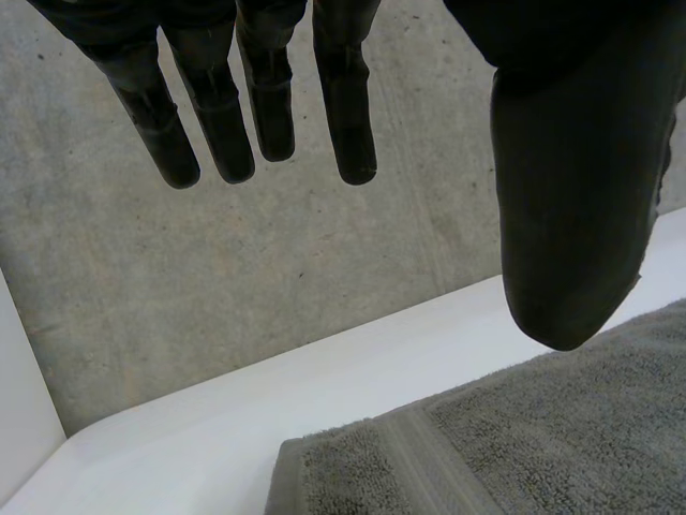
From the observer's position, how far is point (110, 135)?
55.1 centimetres

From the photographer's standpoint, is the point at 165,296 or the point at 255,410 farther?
the point at 165,296

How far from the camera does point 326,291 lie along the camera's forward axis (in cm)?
62.3

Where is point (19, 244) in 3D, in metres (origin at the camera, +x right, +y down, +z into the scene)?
(-0.413, -0.022, 0.531)

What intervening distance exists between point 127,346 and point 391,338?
13.96 inches

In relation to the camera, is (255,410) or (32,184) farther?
(32,184)

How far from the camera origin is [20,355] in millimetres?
498

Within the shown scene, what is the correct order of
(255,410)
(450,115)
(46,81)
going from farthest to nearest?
(450,115)
(46,81)
(255,410)

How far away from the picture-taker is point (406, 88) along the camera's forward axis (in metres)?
0.642

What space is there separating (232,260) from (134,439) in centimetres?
24.9

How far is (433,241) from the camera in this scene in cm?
66.0

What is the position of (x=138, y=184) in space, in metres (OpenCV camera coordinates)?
(-0.275, -0.103, 0.560)

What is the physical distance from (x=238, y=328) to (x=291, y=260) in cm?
12.2

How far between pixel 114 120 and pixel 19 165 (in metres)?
0.127

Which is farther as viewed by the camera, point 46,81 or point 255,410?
point 46,81

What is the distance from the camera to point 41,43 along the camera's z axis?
0.529 metres

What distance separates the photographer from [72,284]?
54.6 centimetres

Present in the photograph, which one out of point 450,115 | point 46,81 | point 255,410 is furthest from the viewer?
point 450,115

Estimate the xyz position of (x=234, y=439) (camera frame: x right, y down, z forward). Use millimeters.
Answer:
(-101, 165, 387)

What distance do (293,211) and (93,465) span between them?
14.90 inches

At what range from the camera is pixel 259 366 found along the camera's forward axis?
57.8 centimetres

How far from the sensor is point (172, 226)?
57.1 cm

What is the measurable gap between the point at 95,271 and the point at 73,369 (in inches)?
5.19
